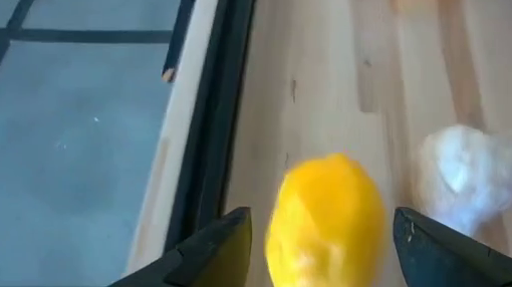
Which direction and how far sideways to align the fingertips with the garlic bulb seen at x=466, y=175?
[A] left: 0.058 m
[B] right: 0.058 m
B
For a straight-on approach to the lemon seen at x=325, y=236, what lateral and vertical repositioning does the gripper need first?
left: 0.000 m / down: 0.006 m
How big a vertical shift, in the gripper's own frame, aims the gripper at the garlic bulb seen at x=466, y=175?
up: 0.008 m
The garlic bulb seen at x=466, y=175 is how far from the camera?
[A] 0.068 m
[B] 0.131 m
B
